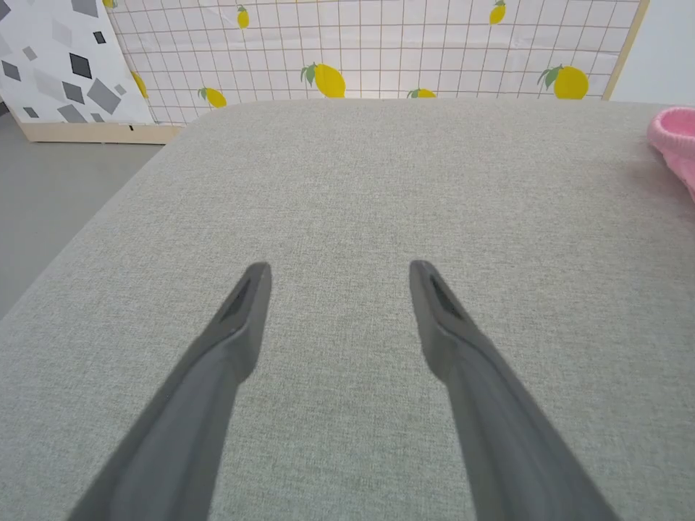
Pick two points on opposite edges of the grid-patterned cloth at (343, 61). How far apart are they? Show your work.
Actual size ~ 123.6 cm
Edges: (128, 61), (616, 61)
Size in pixels = 616 - 128 = 488 px
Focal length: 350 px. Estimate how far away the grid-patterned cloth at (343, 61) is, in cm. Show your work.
Depth = focal length * actual size / size in pixels = 350 * 123.6 / 488 = 88.6 cm
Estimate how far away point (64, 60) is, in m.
1.010
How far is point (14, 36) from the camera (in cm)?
98.3
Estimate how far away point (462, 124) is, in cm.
36.3
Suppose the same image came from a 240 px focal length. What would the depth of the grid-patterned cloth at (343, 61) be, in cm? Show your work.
Depth = focal length * actual size / size in pixels = 240 * 123.6 / 488 = 60.8 cm
